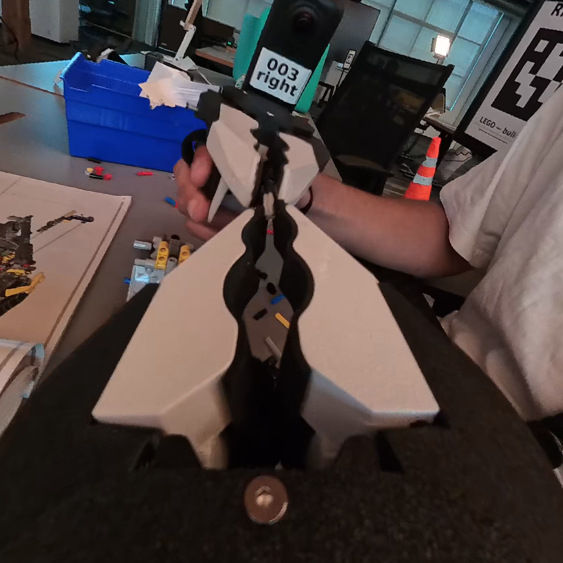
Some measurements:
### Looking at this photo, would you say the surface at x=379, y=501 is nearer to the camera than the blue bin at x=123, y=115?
yes

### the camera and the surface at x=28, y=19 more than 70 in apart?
yes

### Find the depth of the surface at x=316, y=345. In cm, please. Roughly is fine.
8

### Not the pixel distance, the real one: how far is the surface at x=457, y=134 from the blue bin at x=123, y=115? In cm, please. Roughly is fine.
74

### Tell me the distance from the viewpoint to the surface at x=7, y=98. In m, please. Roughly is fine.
0.56

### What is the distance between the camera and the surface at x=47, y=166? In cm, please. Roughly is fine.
42

